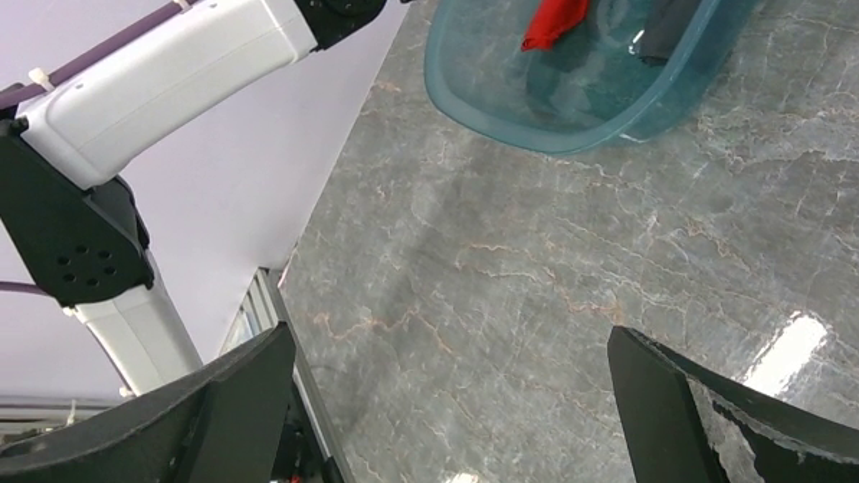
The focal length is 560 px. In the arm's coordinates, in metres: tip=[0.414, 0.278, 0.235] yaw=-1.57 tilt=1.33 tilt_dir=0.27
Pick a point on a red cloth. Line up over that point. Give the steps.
Red cloth: pixel (564, 6)
Where the gripper would land: (762, 398)
Gap right in the image ≈ -0.080 m
Gap up in the image ≈ 0.301 m
Image right, in the arm's axes = (cos(yaw), sin(yaw)) = (cos(-1.57), sin(-1.57)) = (0.001, -1.000)
Image up, in the arm's axes = (-sin(yaw), cos(yaw)) = (1.000, 0.001)
Move = gap right * image right + gap up * image up = -0.080 * (0.001, -1.000) + 0.301 * (1.000, 0.001) = (0.301, 0.080) m
Target = tip + move = (0.414, 0.278) + (0.301, 0.080) = (0.715, 0.358) m
Length of the move = sqrt(0.301^2 + 0.080^2) = 0.311 m
Lined up already (within 0.02 m)? 0.311 >= 0.02, so no
